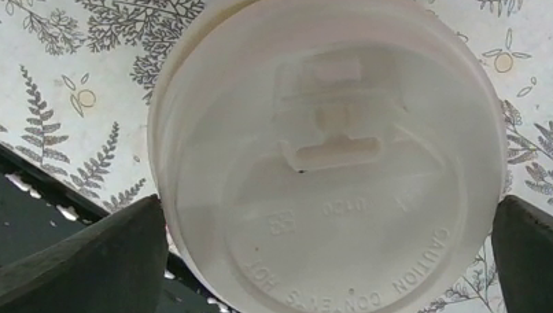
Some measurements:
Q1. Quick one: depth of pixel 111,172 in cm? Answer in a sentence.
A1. From the lens, pixel 111,172 is about 27.2 cm away.

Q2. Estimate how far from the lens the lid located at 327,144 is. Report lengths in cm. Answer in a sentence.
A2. From the lens, the lid located at 327,144 is about 13.0 cm away.

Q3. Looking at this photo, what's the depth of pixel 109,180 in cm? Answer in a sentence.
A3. From the lens, pixel 109,180 is about 27.3 cm away.

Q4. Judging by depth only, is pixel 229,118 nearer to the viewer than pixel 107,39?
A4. yep

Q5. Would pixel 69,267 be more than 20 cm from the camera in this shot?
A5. nope

